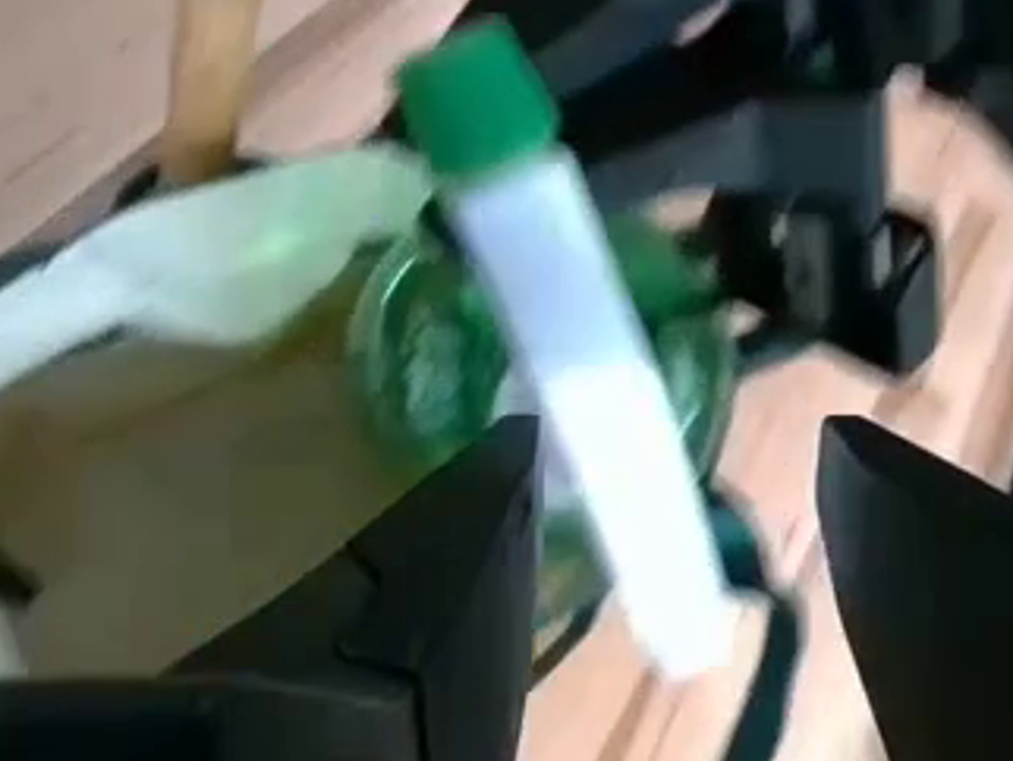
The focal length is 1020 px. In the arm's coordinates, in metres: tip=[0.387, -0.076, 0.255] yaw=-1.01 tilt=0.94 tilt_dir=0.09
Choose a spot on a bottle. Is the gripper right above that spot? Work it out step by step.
Bottle: pixel (567, 341)
Where the gripper would land: (611, 484)
Gap right in the picture ≈ -0.010 m
Gap up in the picture ≈ 0.014 m
Picture right, in the arm's axes = (cos(yaw), sin(yaw)) = (cos(-1.01), sin(-1.01)) = (0.532, -0.847)
Picture up, in the arm's axes = (-sin(yaw), cos(yaw)) = (0.847, 0.532)
Move = gap right × picture right + gap up × picture up = -0.010 × (0.532, -0.847) + 0.014 × (0.847, 0.532) = (0.007, 0.016) m
New position = tip + move = (0.387, -0.076) + (0.007, 0.016) = (0.394, -0.060) m
Length of the move = √(0.007² + 0.016²) = 0.017 m
Lined up (within 0.02 m)? 0.017 < 0.02, so yes
